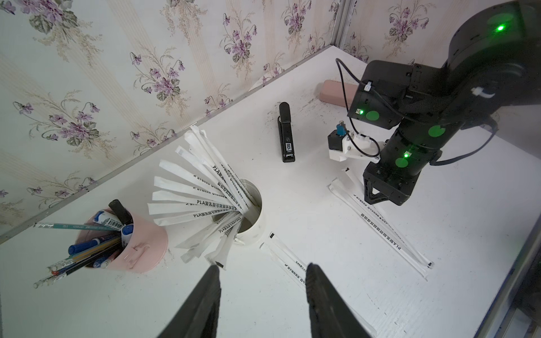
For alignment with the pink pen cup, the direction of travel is left.
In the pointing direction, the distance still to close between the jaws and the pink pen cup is 169 mm.
